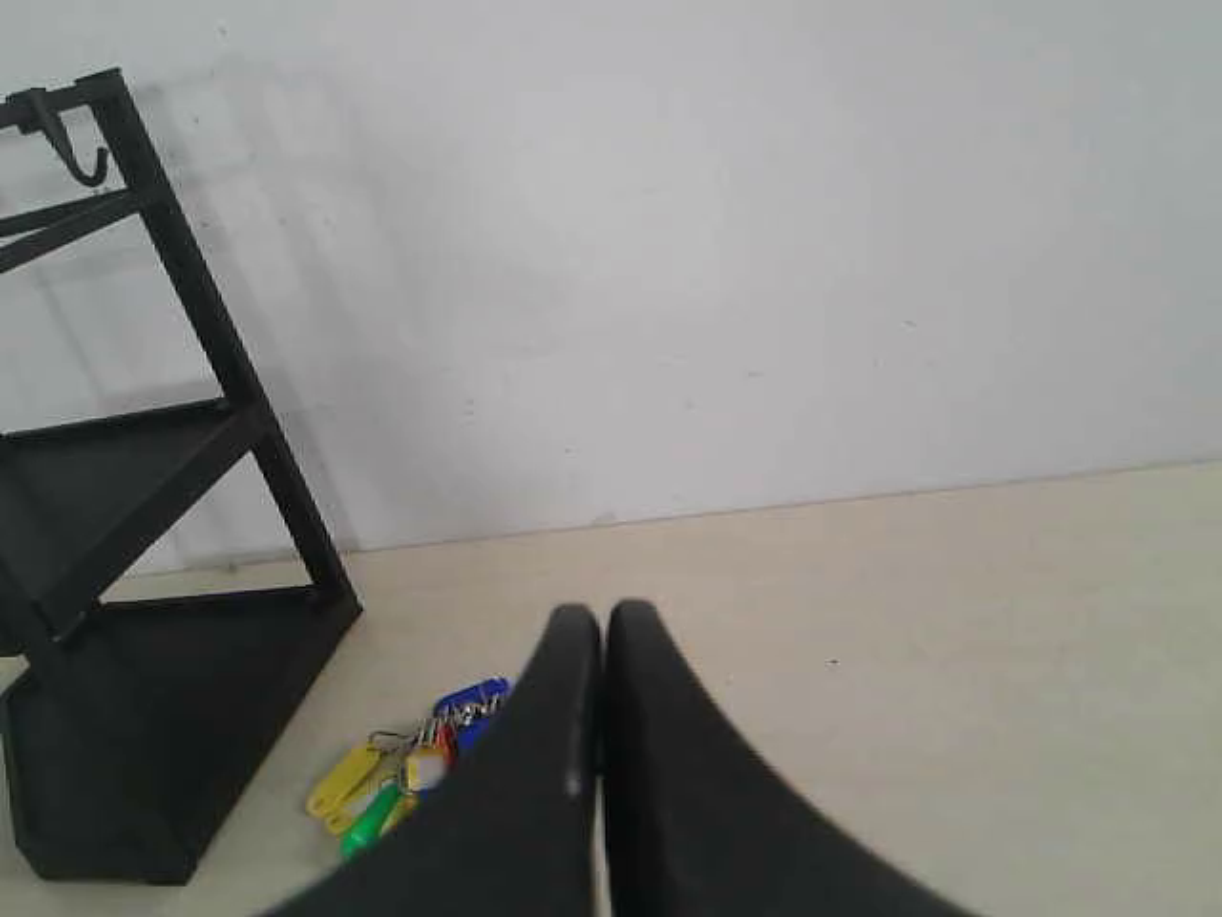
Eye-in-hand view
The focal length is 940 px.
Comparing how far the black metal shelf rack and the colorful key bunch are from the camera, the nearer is the colorful key bunch.
